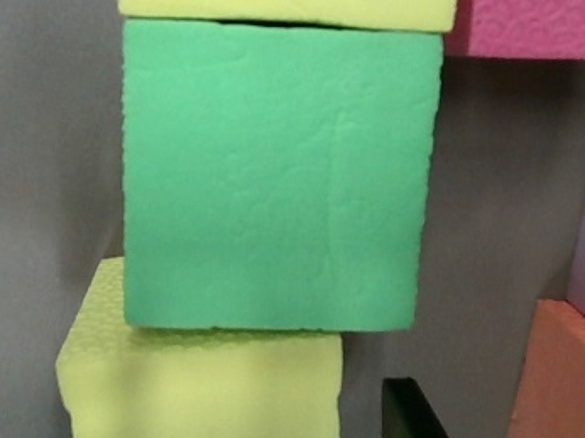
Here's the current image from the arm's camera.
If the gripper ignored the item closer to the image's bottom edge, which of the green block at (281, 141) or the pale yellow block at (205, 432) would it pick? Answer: The green block
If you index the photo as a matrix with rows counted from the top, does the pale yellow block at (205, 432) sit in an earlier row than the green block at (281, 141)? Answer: No
